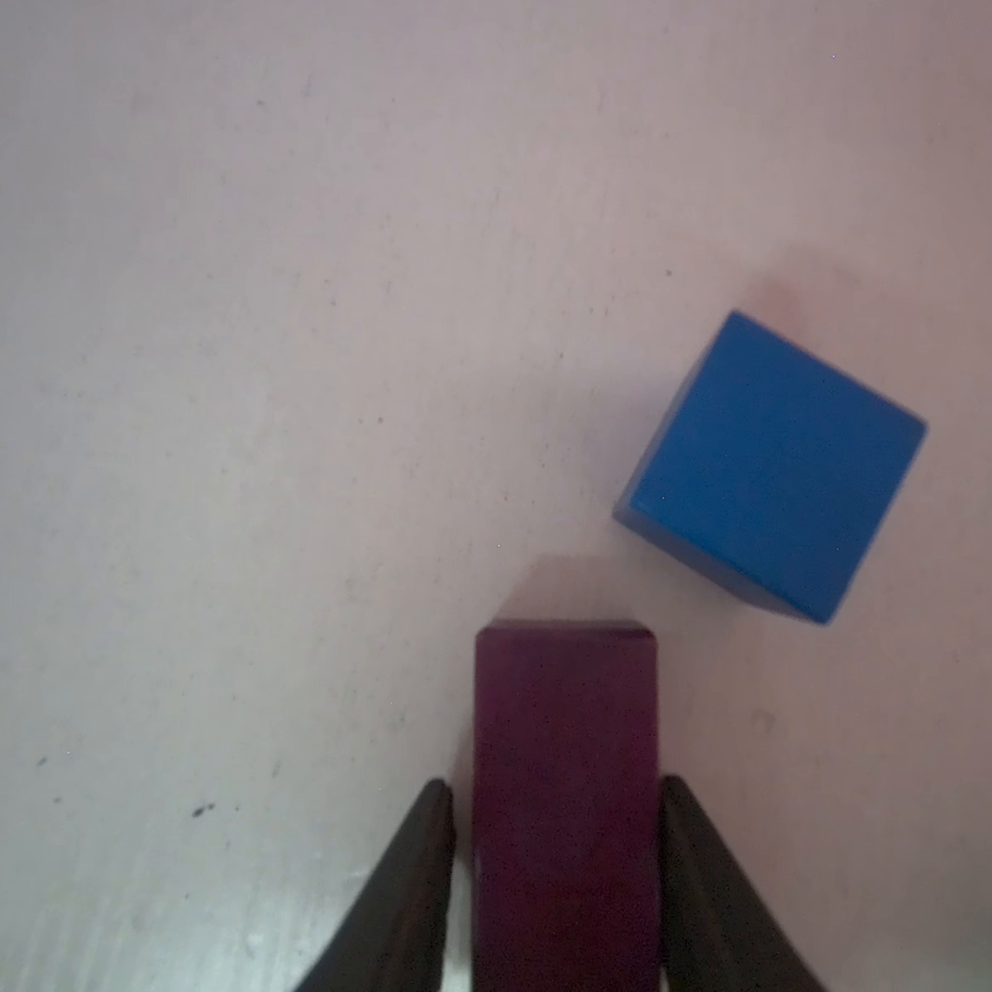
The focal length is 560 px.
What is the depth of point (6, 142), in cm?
11.6
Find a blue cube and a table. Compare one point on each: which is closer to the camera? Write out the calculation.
Blue cube: pixel (775, 465), depth ≈ 7.6 cm
Table: pixel (126, 343), depth ≈ 11.1 cm
Compare the depths: 7.6 < 11.1
Answer: blue cube
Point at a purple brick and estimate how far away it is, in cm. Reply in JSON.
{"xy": [565, 713], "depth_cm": 8.3}
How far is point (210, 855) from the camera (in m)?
0.102
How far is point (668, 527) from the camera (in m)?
0.076
